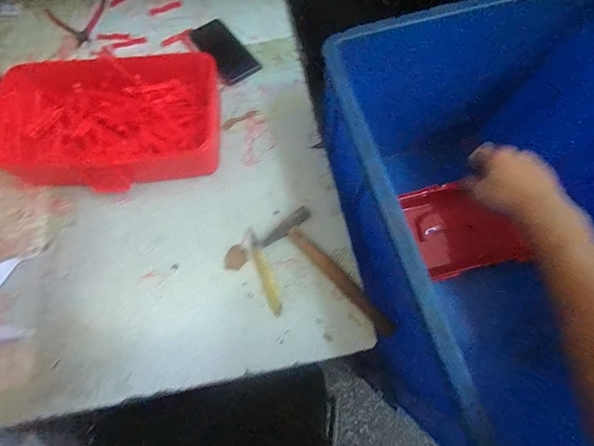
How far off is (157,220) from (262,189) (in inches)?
7.13

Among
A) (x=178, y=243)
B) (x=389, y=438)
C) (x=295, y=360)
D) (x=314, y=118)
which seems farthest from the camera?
(x=389, y=438)

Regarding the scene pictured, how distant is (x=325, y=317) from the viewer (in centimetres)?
43.3

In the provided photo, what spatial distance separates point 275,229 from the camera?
46.8 cm

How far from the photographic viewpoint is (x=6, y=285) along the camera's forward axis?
17.95 inches

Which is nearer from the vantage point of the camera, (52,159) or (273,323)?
(273,323)

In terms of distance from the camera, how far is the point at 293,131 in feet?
1.766

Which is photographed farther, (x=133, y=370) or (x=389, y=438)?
(x=389, y=438)

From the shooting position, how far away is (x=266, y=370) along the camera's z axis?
0.409m

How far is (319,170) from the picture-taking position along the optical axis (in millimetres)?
508

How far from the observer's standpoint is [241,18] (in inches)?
25.54

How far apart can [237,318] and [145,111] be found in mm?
380

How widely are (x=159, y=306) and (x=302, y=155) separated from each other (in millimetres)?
339

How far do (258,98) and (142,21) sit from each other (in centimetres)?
34.3

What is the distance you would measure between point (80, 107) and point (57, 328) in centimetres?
35.8

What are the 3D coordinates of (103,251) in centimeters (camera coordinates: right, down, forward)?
(-31.3, 4.5, 47.5)

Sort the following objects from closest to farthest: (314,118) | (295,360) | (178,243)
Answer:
(295,360), (178,243), (314,118)

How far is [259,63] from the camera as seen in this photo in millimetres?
586

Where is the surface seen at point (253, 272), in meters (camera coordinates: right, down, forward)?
(-0.066, 0.076, 0.453)

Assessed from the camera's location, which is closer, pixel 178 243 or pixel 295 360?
pixel 295 360

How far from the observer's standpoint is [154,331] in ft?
1.427

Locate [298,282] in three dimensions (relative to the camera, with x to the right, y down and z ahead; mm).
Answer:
(2, 92, 449)

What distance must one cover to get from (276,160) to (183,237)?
0.667 feet
